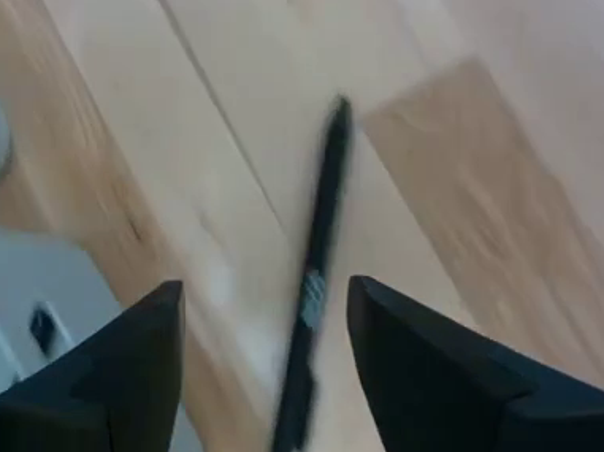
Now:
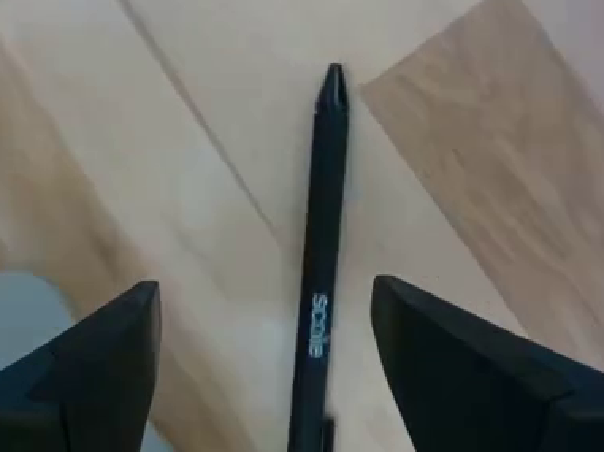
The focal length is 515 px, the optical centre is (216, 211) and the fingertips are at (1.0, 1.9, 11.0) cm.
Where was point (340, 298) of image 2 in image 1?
[333, 278]
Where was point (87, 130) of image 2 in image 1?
[133, 126]
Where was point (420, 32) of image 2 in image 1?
[407, 77]
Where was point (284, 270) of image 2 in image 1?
[287, 253]
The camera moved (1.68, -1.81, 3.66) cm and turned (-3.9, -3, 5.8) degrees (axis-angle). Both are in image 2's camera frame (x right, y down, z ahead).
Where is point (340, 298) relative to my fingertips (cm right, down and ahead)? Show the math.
Match in image 1: (333, 278)
Lens distortion: small
With the camera's turn undone = (333, 278) rotated by (3.9, 3, -5.8) degrees = (365, 230)
Disparity in y = 230 - 298 = -68 px
Pixels from centre = 230 - 211 = 19 px
Depth = (focal length * move down - pixels from centre * move ahead) / disparity = (515 * (-1.81) - 19 * 3.66) / (-68) = (-932.15 - 69.54) / (-68) = -1001.69 / (-68) = 14.7 cm
Right of the camera = (x - centre x) * depth / focal length = (340 - 216) * 14.7 / 515 = 3.5 cm
Down from the camera = (y - centre y) * depth / focal length = (298 - 211) * 14.7 / 515 = 2.5 cm
From the fingertips = (right, down, depth) - fingertips = (3.5, 2.5, 14.7) - (1.0, 1.9, 11.0) = (2.5, 0.6, 3.7) cm
Is that point where the fingertips would close? no
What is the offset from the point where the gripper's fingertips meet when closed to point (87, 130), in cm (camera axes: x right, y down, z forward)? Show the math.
Match in image 1: (133, 126)
Lens distortion: small
With the camera's turn undone = (133, 126) rotated by (3.9, 3, -5.8) degrees = (150, 98)
Disparity in x = 150 - 87 = 63 px
Pixels from centre = 150 - 216 = -66 px
Depth = (focal length * move right - pixels from centre * move ahead) / disparity = (515 * 1.68 - (-66) * 3.66) / 63 = (865.2 - (-241.56)) / 63 = 1106.76 / 63 = 17.6 cm
Right of the camera = (x - centre x) * depth / focal length = (87 - 216) * 17.6 / 515 = -4.4 cm
Down from the camera = (y - centre y) * depth / focal length = (130 - 211) * 17.6 / 515 = -2.8 cm
From the fingertips = (right, down, depth) - fingertips = (-4.4, -2.8, 17.6) - (1.0, 1.9, 11.0) = (-5.4, -4.7, 6.6) cm
Is that point where the fingertips would close? no
